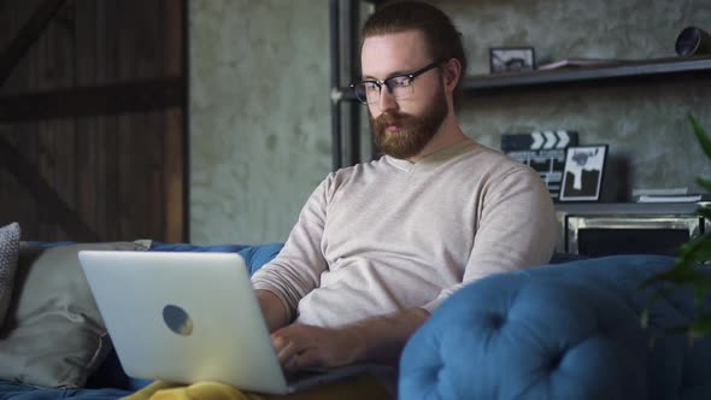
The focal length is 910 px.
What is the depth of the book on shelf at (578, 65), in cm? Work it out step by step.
Endpoints: (537, 68), (632, 60)
True span ≈ 34.1 cm
Span in pixels = √((632 - 537)² + (68 - 60)²) = 95 px
Distance = focal length · true span / span in pixels = 910 · 34.1 / 95 = 326.6 cm
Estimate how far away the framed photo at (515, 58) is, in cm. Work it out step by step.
Endpoints: (489, 60), (535, 58)
True span ≈ 17.7 cm
Span in pixels = √((535 - 489)² + (60 - 58)²) = 46 px
Distance = focal length · true span / span in pixels = 910 · 17.7 / 46 = 350.2 cm
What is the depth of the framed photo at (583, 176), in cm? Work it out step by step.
Endpoints: (587, 145), (579, 201)
True span ≈ 20.7 cm
Span in pixels = √((587 - 579)² + (201 - 145)²) = 57 px
Distance = focal length · true span / span in pixels = 910 · 20.7 / 57 = 330.5 cm
